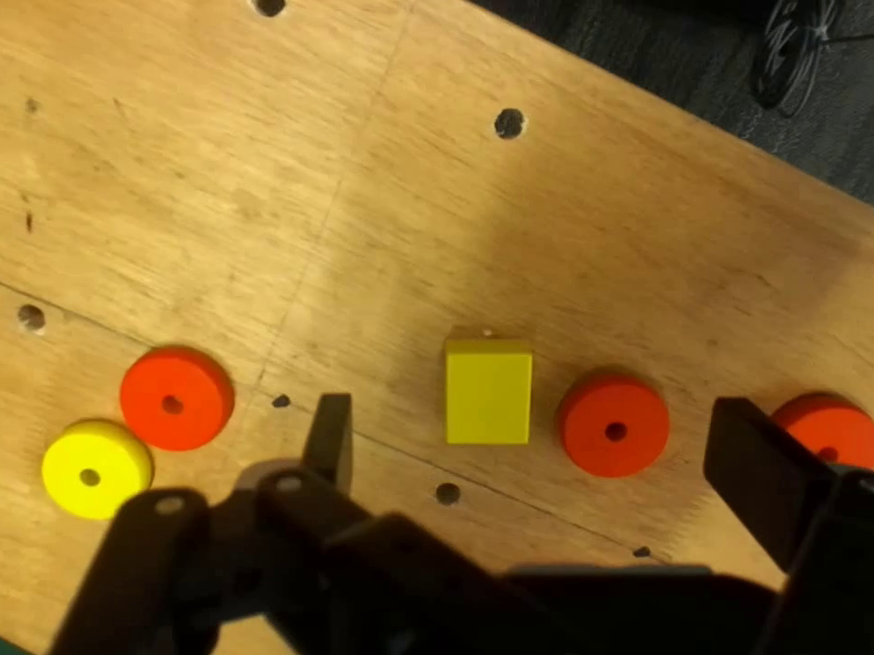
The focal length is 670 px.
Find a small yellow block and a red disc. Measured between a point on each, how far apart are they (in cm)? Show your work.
Small yellow block: at (488, 362), depth ≈ 21.2 cm
Red disc: at (176, 385), depth ≈ 22.6 cm
Difference across the image ≈ 10.4 cm
Depth difference = 22.6 − 21.2 = 1.4 cm
Distance = √(difference across the image² + depth difference²) = √(10.4² + 1.4²) = 10.5 cm
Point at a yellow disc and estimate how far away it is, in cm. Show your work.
Position in the image: (96, 465)
Opposite edges: (59, 505), (131, 434)
Size in pixels = √((131 − 59)² + (505 − 434)²) = 101 px
Actual size ≈ 3.8 cm
Depth = focal length × actual size / size in pixels = 670 × 3.8 / 101 = 25.2 cm
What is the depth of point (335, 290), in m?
0.223
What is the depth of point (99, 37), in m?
0.201
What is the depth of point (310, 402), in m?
0.236
